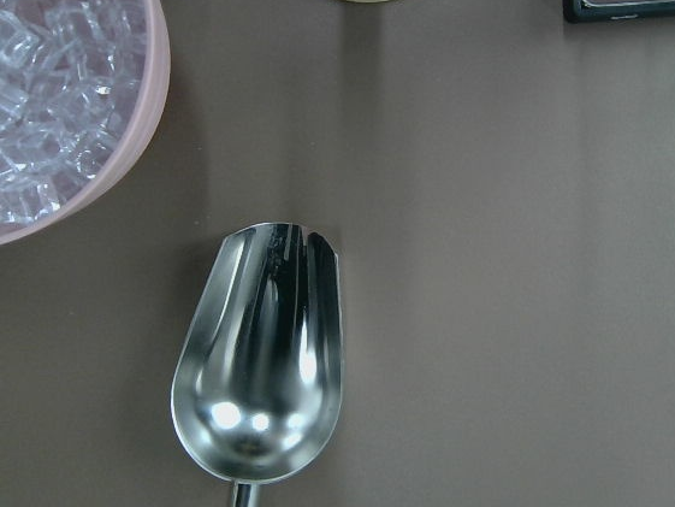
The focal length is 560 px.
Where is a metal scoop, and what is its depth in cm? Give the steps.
Location: (258, 377)
Edge pixels: (178, 362), (342, 368)
Apparent size = sqrt((342 - 178)^2 + (368 - 362)^2) = 164 px
Real size ≈ 9.5 cm
Depth = focal length * real size / apparent size = 560 * 9.5 / 164 = 32.4 cm
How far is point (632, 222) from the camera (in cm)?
35.2
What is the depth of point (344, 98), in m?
0.349
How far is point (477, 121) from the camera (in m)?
0.350
